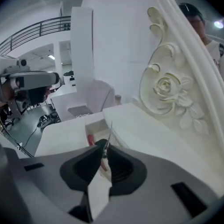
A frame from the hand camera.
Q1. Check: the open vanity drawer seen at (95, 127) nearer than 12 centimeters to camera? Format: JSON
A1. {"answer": false}

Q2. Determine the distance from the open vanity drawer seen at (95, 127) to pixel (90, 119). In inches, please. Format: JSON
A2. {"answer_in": 4.9}

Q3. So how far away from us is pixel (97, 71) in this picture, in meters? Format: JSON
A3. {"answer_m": 0.621}

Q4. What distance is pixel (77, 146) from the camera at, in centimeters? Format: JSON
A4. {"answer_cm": 19.4}

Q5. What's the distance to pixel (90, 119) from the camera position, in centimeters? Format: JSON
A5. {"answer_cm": 32.1}

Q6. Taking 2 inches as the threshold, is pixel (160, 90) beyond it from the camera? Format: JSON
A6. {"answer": true}

